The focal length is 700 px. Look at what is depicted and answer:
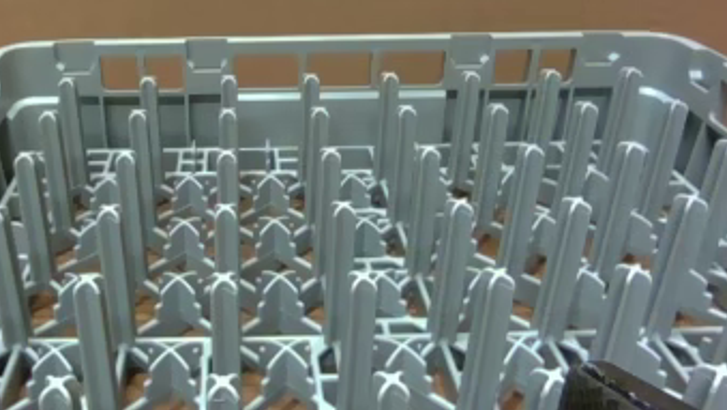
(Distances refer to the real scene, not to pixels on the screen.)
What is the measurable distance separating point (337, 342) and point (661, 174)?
28.2 cm

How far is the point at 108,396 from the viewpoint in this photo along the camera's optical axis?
0.28m

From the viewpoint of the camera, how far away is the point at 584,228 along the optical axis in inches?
13.55

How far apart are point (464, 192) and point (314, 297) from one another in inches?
6.99

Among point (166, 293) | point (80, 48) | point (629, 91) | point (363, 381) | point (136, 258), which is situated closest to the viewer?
point (363, 381)

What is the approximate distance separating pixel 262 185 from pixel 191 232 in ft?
0.27

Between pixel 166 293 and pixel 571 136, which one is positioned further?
pixel 571 136

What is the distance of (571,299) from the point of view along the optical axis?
38.2cm

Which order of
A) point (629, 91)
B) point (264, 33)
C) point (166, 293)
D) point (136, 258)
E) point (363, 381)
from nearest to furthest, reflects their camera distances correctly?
point (363, 381) < point (166, 293) < point (136, 258) < point (629, 91) < point (264, 33)

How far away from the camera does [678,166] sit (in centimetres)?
53.1

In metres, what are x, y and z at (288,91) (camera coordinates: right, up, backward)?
(-0.055, 0.083, -0.502)

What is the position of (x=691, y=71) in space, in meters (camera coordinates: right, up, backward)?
(0.216, 0.091, -0.507)

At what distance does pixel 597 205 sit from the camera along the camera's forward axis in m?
0.48

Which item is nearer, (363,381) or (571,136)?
(363,381)

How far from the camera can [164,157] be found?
483mm

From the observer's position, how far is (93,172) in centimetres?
47.0

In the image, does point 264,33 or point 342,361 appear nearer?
point 342,361

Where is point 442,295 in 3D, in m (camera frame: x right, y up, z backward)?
(0.036, -0.042, -0.352)

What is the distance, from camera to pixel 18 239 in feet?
1.24

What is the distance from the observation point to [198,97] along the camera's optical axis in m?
0.49

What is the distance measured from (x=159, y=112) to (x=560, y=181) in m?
0.28

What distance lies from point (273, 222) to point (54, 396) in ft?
0.71

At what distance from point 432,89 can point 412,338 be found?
218 millimetres
